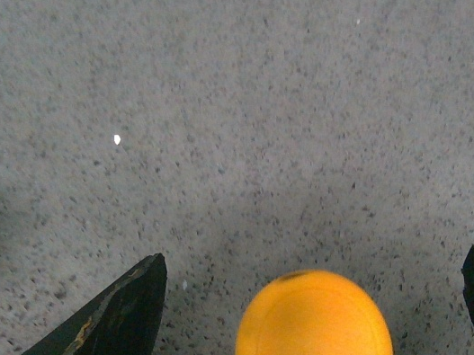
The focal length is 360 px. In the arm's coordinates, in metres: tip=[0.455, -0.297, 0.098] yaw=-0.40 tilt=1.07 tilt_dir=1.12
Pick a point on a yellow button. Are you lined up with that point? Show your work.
Yellow button: pixel (314, 334)
Spot straight below the gripper: (280, 311)
Error right in the picture: about -0.001 m
Error up in the picture: about -0.021 m
Picture right, in the arm's axes = (cos(yaw), sin(yaw)) = (cos(-0.40), sin(-0.40)) = (0.921, -0.389)
Picture up, in the arm's axes = (-sin(yaw), cos(yaw)) = (0.389, 0.921)
Move = error right * picture right + error up * picture up = -0.001 * (0.921, -0.389) + (-0.021) * (0.389, 0.921) = (-0.009, -0.019) m
Goal = tip + move = (0.455, -0.297) + (-0.009, -0.019) = (0.446, -0.316) m
Distance to move = sqrt((-0.009)^2 + (-0.019)^2) = 0.021 m
Lined up (within 0.02 m)? 0.021 >= 0.02, so no
